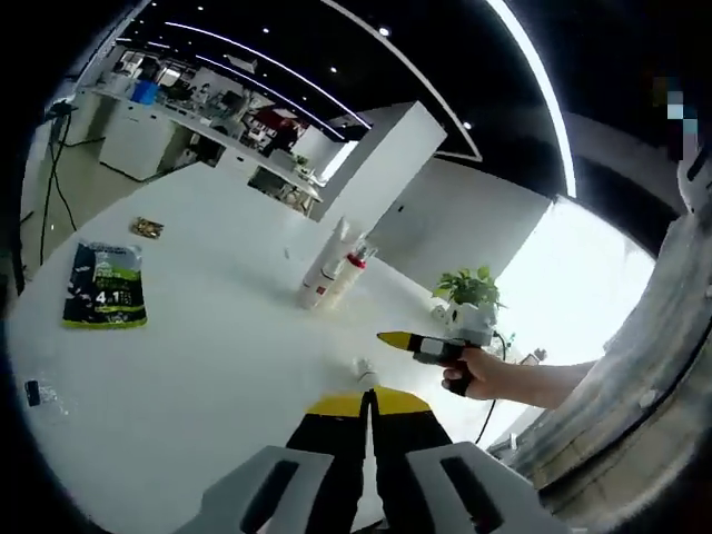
> The potted plant at [467, 286]: less than 800 mm from camera?
no
> For this image, determine the depth of the white table at [200, 345].
around 210 mm
> Estimate how far from the lens the spot at pixel [512, 237] is.
around 2366 mm
> How far away from the viewer does the spot at pixel [527, 211] sit?
around 2285 mm
> distance from camera to the spot at pixel [404, 362]?
around 520 mm
